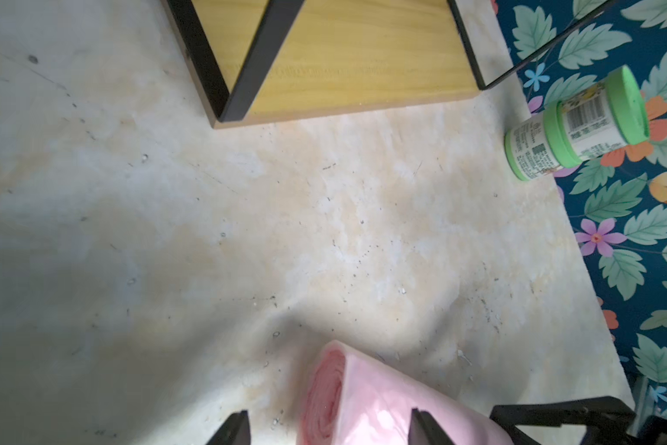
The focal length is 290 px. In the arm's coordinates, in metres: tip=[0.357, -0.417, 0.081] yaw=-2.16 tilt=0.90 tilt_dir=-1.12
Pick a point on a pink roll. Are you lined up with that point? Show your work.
Pink roll: at (361, 397)
Where the gripper would land if lowered straight down: (267, 399)
Offset right in the picture ≈ 0.023 m
Offset up in the picture ≈ 0.003 m
Picture right, in the arm's axes = (cos(yaw), sin(yaw)) = (cos(-2.16), sin(-2.16)) = (-0.556, -0.831)
Picture up, in the arm's axes = (-sin(yaw), cos(yaw)) = (0.831, -0.556)
Move = offset right * picture right + offset up * picture up = 0.023 * (-0.556, -0.831) + 0.003 * (0.831, -0.556) = (-0.010, -0.021) m
New position = tip + move = (0.357, -0.417) + (-0.010, -0.021) = (0.347, -0.438) m
Length of the move = sqrt((-0.010)^2 + (-0.021)^2) = 0.023 m
Lined up (within 0.02 m)? 0.023 >= 0.02, so no
